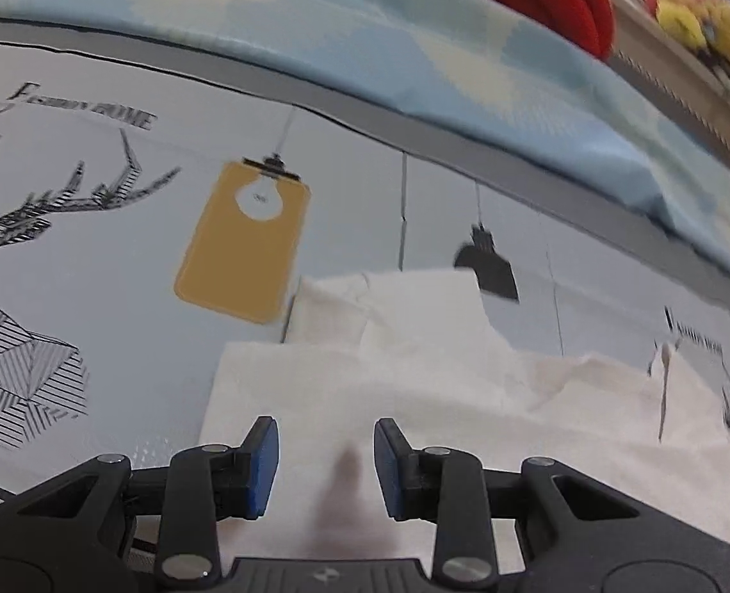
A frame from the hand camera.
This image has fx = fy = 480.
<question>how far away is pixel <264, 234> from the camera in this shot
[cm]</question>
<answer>27 centimeters.</answer>
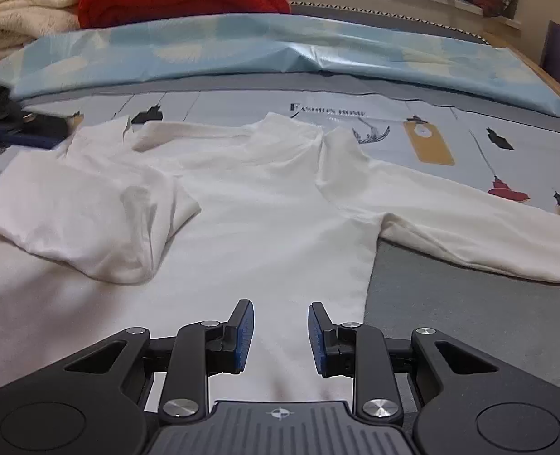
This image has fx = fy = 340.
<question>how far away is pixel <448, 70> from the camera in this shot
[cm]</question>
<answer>67 centimeters.</answer>
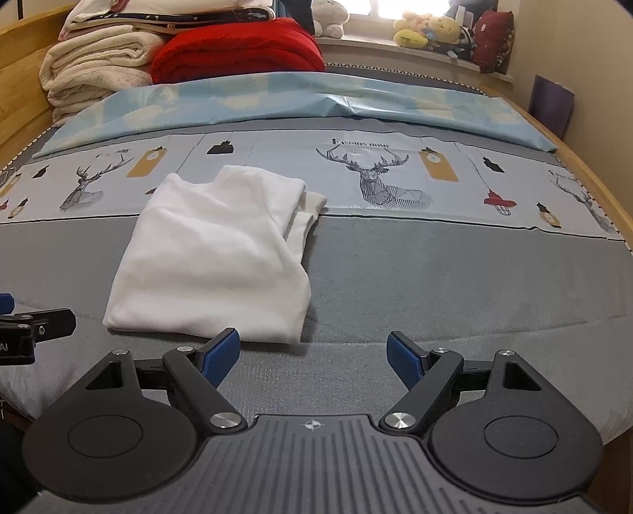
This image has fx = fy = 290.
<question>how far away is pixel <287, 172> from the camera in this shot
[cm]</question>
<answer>49 centimeters.</answer>
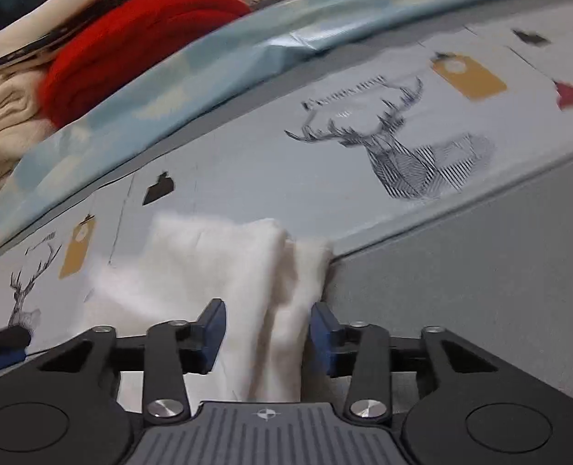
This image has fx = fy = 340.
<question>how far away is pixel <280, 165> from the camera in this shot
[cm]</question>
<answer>38 centimeters.</answer>
